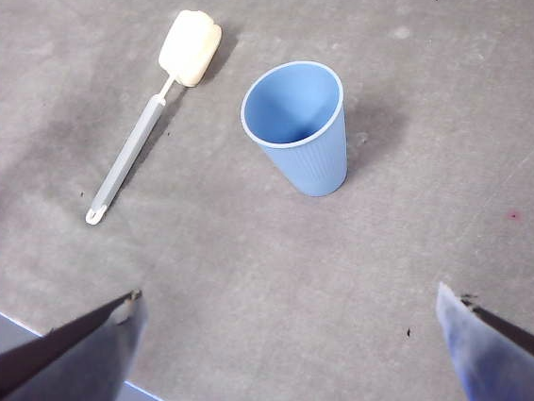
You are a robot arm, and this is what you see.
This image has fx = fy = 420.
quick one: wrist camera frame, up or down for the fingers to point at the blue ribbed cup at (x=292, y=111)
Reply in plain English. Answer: The gripper should go up.
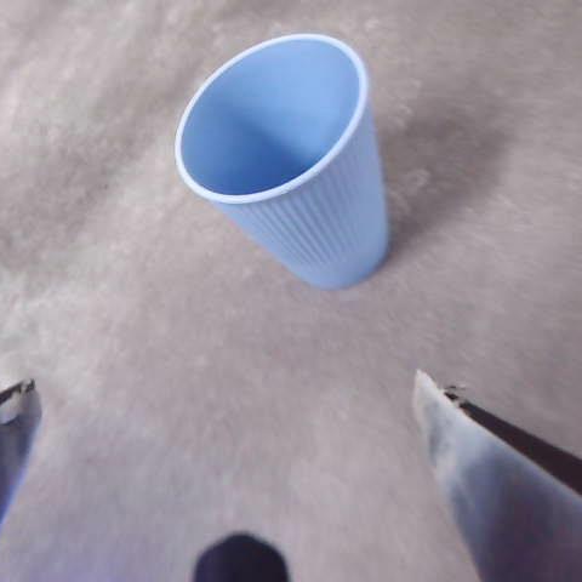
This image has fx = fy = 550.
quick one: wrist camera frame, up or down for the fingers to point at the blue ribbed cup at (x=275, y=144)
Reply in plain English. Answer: The gripper should go up.
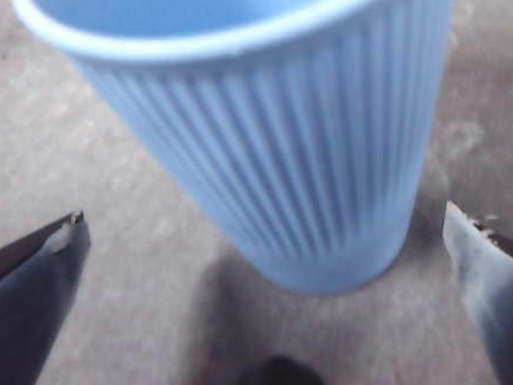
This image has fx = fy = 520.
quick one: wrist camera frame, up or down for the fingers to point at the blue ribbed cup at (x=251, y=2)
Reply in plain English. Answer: The gripper should go up.
